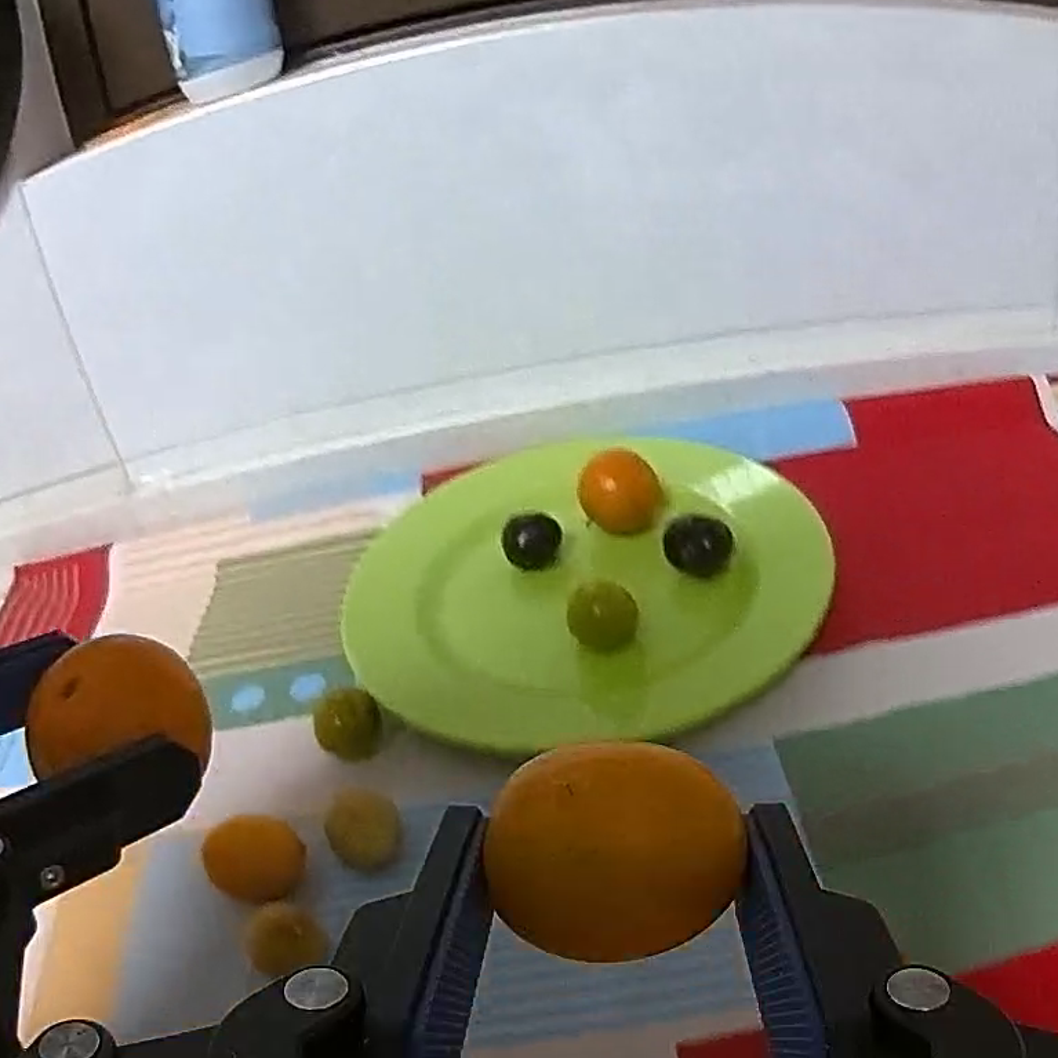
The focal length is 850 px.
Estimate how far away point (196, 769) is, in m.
0.145
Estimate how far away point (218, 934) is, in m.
0.266
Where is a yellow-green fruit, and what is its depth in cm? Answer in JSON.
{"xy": [360, 818], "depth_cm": 27.7}
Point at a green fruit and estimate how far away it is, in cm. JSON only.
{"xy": [604, 618], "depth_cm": 34.3}
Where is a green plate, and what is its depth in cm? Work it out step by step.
Pixel: (460, 637)
Edge pixels: (343, 623), (833, 563)
Span in pixels = √((833 - 343)² + (623 - 563)²) = 494 px
Real span ≈ 21.6 cm
Depth = focal length · real span / span in pixels = 850 · 21.6 / 494 = 37.2 cm
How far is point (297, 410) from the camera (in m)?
0.452
